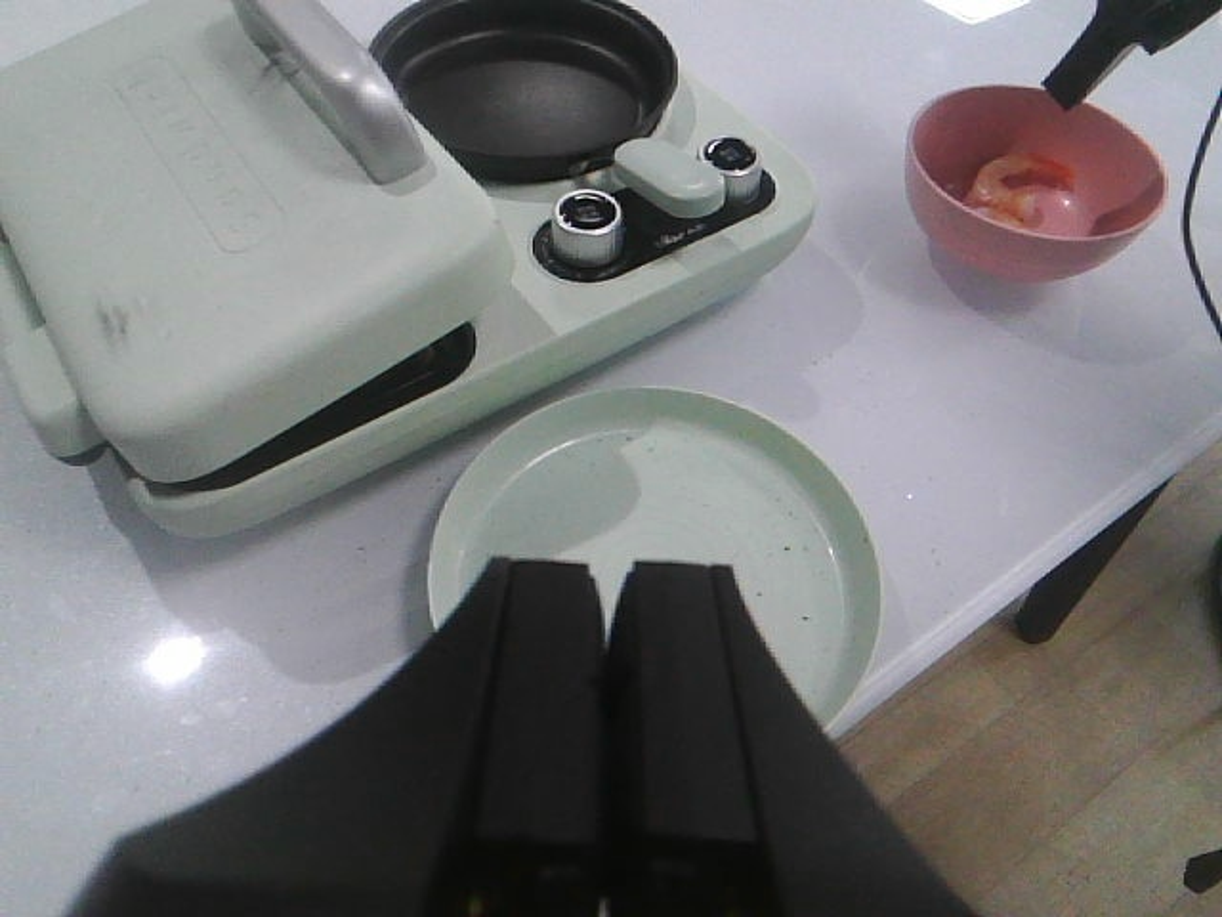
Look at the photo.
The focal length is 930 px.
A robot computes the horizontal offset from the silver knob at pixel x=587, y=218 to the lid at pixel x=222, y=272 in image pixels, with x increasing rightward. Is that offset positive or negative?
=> Negative.
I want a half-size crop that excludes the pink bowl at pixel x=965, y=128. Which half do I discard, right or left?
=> Right.
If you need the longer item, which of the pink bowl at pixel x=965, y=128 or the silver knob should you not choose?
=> The silver knob.
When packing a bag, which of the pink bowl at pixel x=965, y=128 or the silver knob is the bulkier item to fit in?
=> The pink bowl.
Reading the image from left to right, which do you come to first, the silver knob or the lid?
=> The lid.
